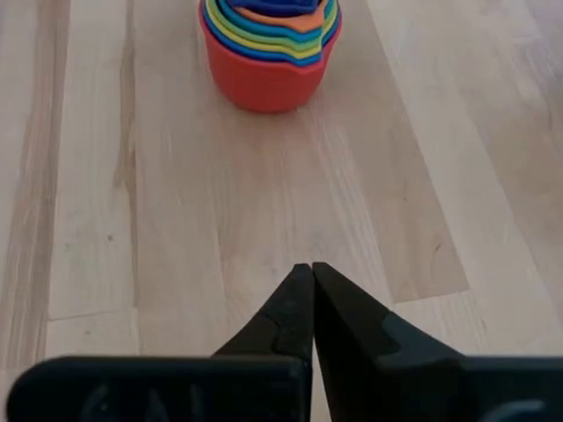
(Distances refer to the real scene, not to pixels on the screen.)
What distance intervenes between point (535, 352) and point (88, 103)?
0.309 m

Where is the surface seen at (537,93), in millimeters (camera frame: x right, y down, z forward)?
(192, -88, 286)

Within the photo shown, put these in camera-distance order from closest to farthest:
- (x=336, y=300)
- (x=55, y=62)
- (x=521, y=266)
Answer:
(x=336, y=300) → (x=521, y=266) → (x=55, y=62)

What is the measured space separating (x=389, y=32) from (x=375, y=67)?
40mm

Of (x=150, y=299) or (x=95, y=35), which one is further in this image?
(x=95, y=35)

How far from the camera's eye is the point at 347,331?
69 mm

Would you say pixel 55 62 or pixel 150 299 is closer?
pixel 150 299

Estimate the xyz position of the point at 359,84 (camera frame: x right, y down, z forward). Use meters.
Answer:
(0.056, -0.091, 0.276)

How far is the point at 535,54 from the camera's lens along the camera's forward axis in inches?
11.92

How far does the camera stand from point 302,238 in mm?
224

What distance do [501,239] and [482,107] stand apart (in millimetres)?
102

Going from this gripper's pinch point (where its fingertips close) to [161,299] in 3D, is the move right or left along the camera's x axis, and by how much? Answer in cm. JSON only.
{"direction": "left", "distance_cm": 7.3}

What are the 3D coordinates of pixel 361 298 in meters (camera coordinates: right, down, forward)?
(0.017, 0.019, 0.081)

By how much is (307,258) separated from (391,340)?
6.18 inches

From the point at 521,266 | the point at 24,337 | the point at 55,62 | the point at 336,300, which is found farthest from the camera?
the point at 55,62

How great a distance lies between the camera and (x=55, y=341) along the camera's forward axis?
0.191 meters

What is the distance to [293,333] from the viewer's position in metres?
0.065

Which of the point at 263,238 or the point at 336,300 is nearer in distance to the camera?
the point at 336,300

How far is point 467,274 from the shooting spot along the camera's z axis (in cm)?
22.3

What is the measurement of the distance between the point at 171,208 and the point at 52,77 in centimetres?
13.3

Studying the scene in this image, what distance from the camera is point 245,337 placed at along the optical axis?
2.51 inches

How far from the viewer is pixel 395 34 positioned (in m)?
0.300

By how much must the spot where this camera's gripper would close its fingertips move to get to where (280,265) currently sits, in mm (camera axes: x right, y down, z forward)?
(-9, 12, 107)

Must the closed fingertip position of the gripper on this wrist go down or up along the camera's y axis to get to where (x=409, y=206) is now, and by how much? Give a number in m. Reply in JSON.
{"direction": "up", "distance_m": 0.021}

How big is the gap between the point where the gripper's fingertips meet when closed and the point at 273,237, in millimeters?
115

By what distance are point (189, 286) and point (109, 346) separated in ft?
0.162

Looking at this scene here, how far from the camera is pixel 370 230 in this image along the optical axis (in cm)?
23.0
